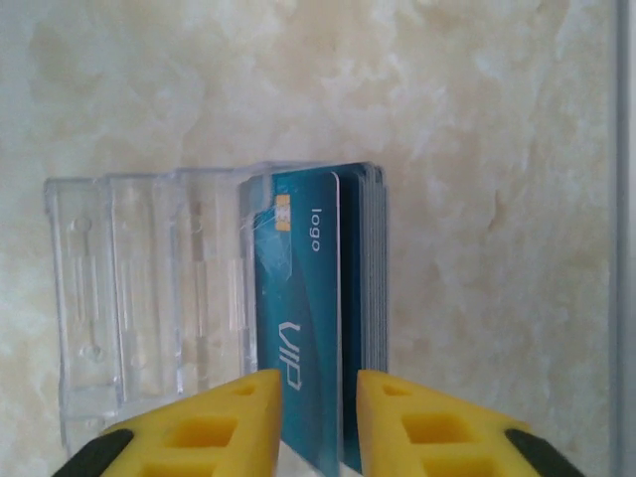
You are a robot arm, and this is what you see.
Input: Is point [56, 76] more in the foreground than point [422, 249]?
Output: Yes
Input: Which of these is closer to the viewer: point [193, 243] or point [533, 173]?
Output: Point [193, 243]
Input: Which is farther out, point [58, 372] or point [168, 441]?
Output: Point [58, 372]
